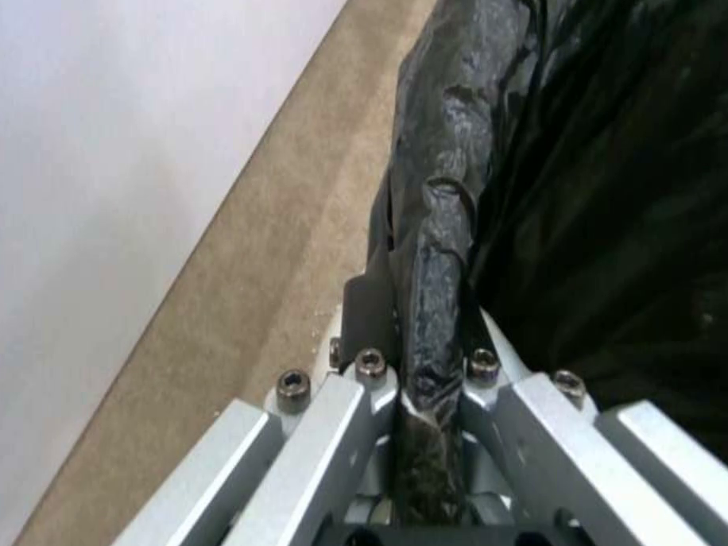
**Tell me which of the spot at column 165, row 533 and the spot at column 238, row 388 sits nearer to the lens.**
The spot at column 165, row 533.

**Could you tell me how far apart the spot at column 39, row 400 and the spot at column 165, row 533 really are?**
41 cm.

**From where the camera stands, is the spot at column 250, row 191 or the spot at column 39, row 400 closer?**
The spot at column 39, row 400.

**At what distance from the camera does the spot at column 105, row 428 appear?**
45 cm.

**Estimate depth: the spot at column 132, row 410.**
46 cm.

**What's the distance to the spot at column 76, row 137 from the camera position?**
30 cm.

